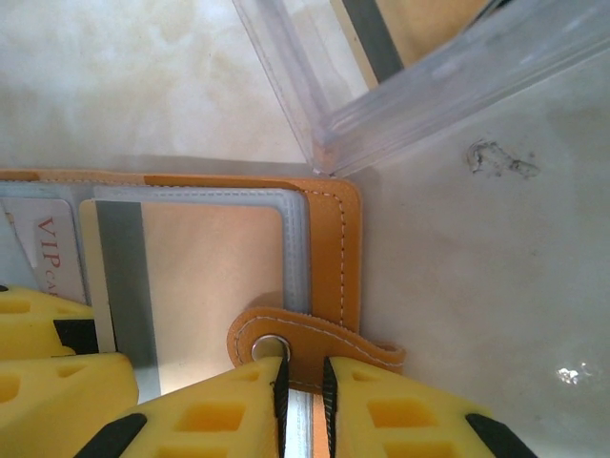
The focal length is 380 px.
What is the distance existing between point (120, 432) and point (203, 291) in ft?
0.131

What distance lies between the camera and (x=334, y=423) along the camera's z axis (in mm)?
86

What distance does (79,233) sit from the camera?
106mm

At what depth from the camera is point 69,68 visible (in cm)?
11.0

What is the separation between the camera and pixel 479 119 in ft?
0.248

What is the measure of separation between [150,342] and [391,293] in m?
0.066

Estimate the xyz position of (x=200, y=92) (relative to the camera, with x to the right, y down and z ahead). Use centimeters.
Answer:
(-2.7, -3.6, 9.6)

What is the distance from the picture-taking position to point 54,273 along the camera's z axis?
11.3cm

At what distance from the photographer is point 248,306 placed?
9.2 centimetres

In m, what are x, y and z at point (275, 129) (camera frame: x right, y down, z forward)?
(-0.007, -0.025, 0.091)

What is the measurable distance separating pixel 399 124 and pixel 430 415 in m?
0.058

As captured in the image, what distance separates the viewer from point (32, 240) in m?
0.112

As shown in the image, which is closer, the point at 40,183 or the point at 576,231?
the point at 576,231

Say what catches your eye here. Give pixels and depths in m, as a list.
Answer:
- card holder (330, 249): 0.086 m

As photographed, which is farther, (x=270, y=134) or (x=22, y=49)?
(x=22, y=49)

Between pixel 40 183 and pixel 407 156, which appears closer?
pixel 407 156

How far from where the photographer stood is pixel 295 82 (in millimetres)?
86

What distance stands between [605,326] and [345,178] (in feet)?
0.203
